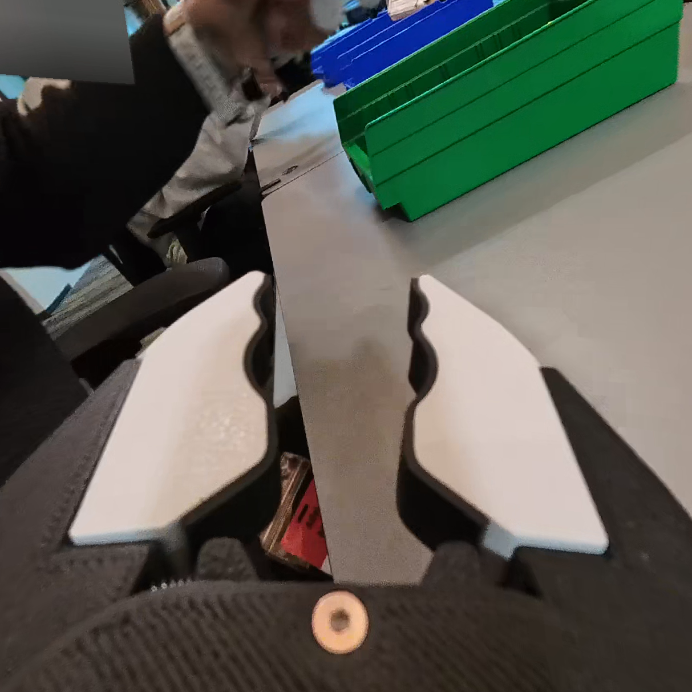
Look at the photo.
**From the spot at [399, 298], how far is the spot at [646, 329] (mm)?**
164 mm

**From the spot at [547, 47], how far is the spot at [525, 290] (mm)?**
216 mm

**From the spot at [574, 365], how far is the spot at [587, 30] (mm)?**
294 mm

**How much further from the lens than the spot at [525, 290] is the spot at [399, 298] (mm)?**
58 mm

